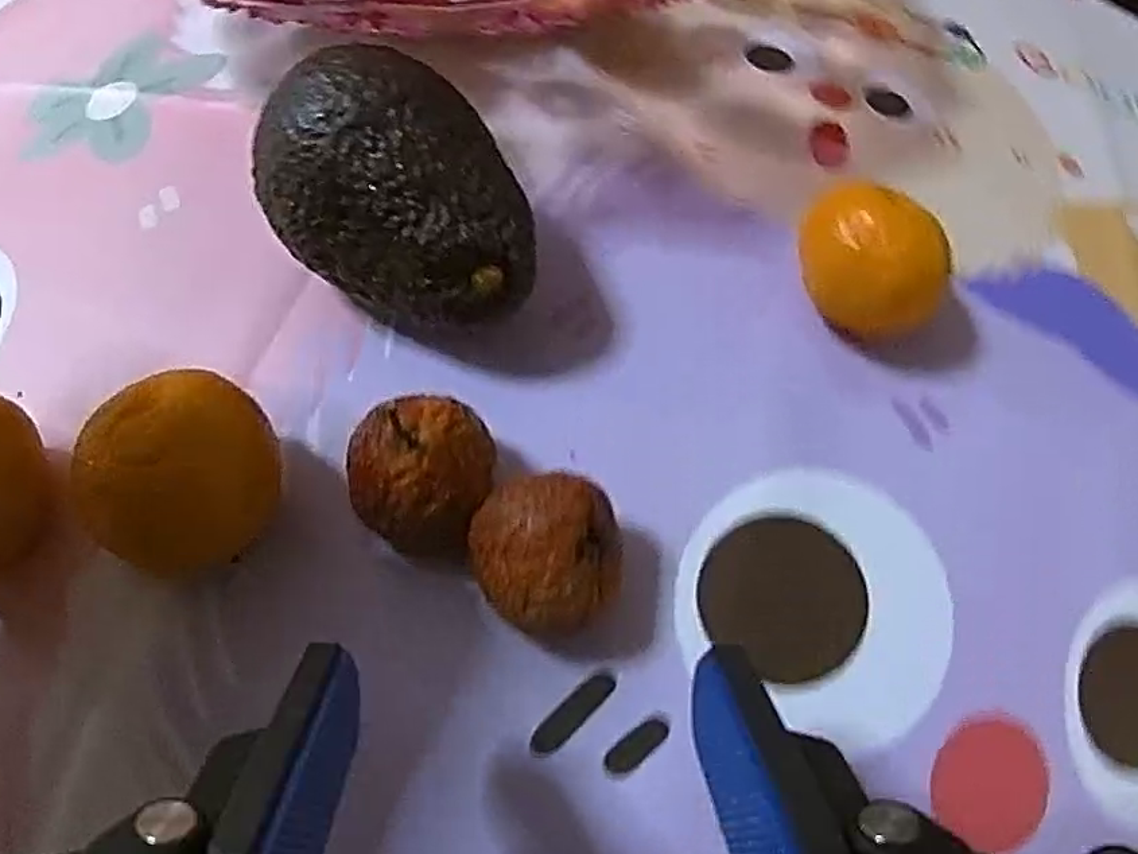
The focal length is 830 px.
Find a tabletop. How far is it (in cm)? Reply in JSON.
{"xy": [792, 383], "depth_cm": 19.9}
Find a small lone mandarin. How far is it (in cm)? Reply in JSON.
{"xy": [876, 259], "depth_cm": 18.1}
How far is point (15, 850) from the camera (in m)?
0.144
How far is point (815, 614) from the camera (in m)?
0.172
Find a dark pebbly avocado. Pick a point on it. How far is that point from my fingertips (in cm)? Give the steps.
Where the fingertips would meet: at (531, 675), depth ~ 12.9 cm
Dark pebbly avocado: at (393, 201), depth ~ 16.9 cm
Ahead = object depth - fingertip depth = 16.9 - 12.9 = 4.0 cm
Right of the fingertips ~ -2.9 cm
Down from the fingertips ~ -8.9 cm
Total distance = sqrt(ahead**2 + right**2 + down**2) = sqrt(4.0**2 + (-2.9)**2 + (-8.9)**2) = 10.2 cm
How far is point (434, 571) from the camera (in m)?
0.176
